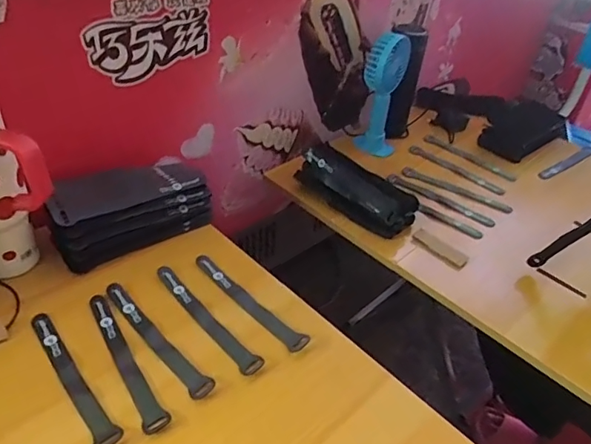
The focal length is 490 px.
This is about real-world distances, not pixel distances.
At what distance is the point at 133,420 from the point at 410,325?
0.718 metres

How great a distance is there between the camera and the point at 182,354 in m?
0.535

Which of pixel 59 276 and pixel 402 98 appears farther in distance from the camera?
pixel 402 98

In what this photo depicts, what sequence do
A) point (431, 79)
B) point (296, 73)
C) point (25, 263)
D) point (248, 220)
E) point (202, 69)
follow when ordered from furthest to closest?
point (431, 79), point (248, 220), point (296, 73), point (202, 69), point (25, 263)

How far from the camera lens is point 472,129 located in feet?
3.230

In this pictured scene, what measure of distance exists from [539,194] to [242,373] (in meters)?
0.725

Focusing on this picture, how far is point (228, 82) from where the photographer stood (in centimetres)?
76.4

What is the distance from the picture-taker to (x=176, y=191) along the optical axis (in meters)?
0.657

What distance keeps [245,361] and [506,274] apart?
1.471ft

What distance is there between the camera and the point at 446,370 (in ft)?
3.270

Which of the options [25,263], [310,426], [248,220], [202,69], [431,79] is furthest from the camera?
[431,79]

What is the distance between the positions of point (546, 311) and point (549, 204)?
0.274 m

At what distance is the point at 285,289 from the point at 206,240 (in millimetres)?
141

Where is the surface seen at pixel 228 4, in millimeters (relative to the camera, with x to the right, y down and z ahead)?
(-96, -308, 690)

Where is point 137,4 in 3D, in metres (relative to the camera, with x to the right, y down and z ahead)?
(-0.198, -0.272, 0.611)

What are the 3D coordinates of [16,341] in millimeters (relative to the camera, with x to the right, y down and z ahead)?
(-304, 131, 532)

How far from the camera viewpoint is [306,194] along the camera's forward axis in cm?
82.3

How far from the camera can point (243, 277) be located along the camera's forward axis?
0.634 meters

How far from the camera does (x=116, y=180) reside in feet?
2.131

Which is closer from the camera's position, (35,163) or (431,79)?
(35,163)

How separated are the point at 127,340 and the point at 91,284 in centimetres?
10.1

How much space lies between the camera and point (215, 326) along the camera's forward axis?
568 mm

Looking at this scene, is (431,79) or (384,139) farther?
(431,79)
